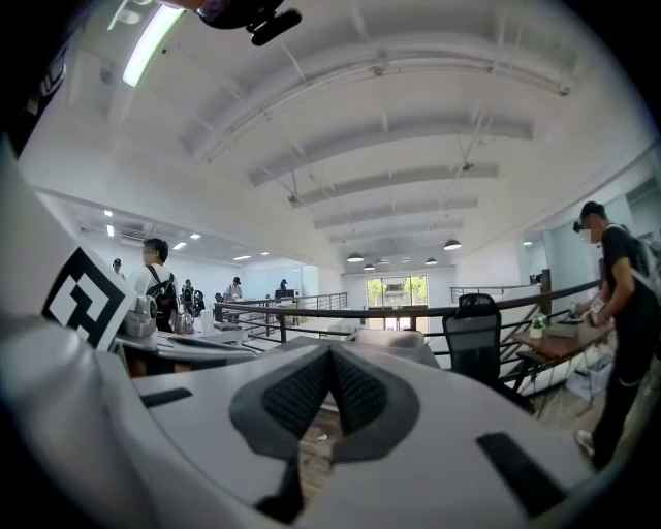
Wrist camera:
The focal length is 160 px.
Question: Along the viewing direction, how far away is point <368, 173>?
Answer: Roughly 329 centimeters from the viewpoint.

Question: Along the viewing direction, how far away is point <448, 273>?
Answer: Roughly 591 centimeters from the viewpoint.

Question: Along the viewing direction, how far away is point <442, 209>?
Answer: Roughly 421 centimeters from the viewpoint.

